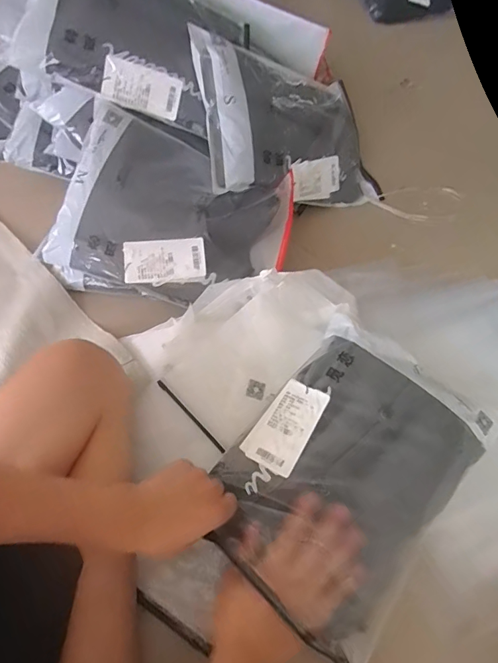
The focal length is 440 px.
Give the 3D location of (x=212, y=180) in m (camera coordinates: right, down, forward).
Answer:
(-0.058, -0.244, 0.711)

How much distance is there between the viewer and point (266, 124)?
733mm

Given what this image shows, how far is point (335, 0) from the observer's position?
1.349 meters

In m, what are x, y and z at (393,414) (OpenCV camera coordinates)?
(0.189, 0.108, 0.573)

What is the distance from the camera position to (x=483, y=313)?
0.745m

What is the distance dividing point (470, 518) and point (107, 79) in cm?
83.9

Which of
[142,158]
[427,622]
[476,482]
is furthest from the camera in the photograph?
[142,158]

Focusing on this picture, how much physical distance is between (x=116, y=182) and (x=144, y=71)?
0.680 ft

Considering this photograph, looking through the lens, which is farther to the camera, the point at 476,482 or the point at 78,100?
the point at 78,100

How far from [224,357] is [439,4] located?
1288 mm

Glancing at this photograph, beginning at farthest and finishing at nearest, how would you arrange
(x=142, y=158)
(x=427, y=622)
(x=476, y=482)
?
(x=142, y=158)
(x=476, y=482)
(x=427, y=622)

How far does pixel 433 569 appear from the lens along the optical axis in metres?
0.549

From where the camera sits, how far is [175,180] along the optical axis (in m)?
0.699

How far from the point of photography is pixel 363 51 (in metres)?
1.220

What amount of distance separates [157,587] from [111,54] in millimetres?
774

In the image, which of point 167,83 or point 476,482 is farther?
point 167,83

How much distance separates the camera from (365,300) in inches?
29.23

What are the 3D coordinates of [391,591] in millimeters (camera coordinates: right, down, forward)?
(157, 285, 483)

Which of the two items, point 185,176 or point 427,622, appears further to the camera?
point 185,176

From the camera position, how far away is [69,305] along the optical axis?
71.4 centimetres

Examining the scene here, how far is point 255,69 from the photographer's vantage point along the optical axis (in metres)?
0.752

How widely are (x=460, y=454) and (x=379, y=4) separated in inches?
51.53

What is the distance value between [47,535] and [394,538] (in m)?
0.369
